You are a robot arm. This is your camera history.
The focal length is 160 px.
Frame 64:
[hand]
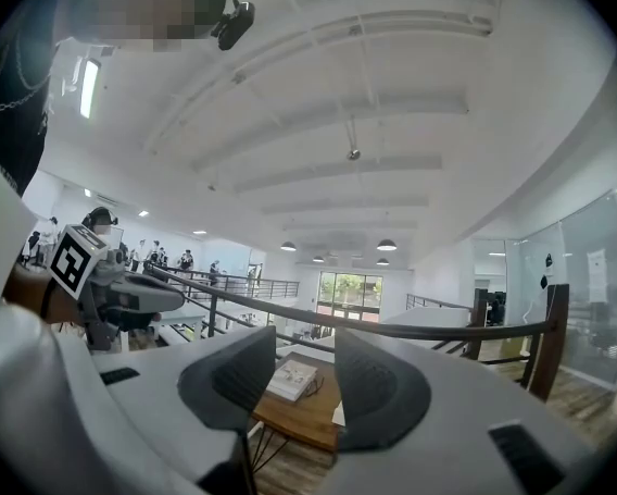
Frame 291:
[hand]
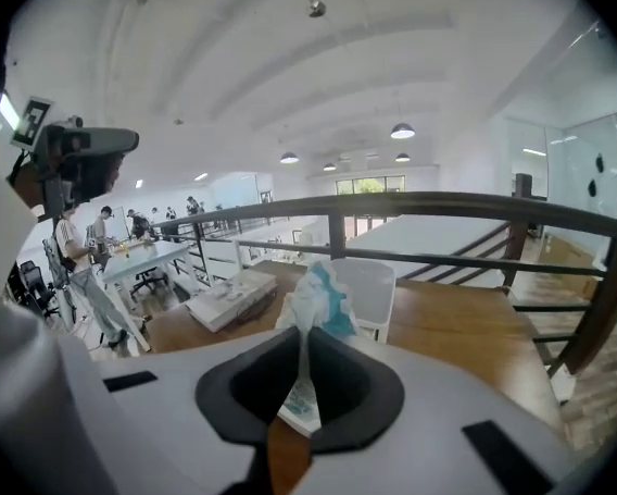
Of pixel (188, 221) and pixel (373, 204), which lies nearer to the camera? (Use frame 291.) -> pixel (373, 204)
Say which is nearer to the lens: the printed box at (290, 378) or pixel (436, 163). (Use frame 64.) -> the printed box at (290, 378)
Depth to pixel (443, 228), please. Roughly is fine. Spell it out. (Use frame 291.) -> one hundred fifty-seven centimetres
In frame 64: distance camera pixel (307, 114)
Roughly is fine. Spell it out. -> two hundred twenty-seven centimetres
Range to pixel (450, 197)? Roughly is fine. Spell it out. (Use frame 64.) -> two hundred sixty-two centimetres
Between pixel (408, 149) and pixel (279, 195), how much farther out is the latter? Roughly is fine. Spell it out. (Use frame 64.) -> two hundred forty-six centimetres
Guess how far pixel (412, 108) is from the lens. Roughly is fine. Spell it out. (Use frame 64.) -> one hundred sixty-seven centimetres
